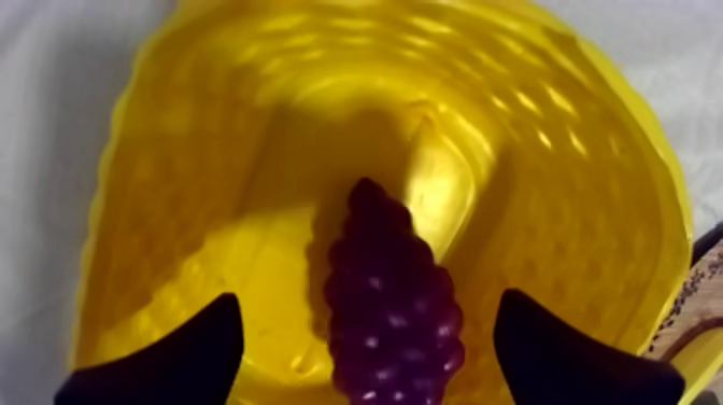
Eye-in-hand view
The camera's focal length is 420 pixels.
Question: closer to camera: the spot at pixel (128,253) or the spot at pixel (309,293)?
Answer: The spot at pixel (128,253).

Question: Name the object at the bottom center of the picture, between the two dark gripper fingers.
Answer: It is a bunch of dark purple-red grapes, which looks artificial.

Question: From where this photo was taken, how far away is the spot at pixel (554,113)?
Answer: 0.137 metres.

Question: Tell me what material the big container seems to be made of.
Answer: Shiny plastic

Question: Distance of the spot at pixel (426,51) from the lens?
Answer: 0.147 metres.

Question: Hey, which is nearer the camera, the spot at pixel (649,320) or the yellow basket at pixel (561,194)?
Answer: The spot at pixel (649,320).

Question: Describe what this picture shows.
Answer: A gripper's two dark fingers are on either side of a bunch of dark purple-red grapes over a yellow basket, which rests on a whitish surface with part of a brown wooden-looking item at the right edge.

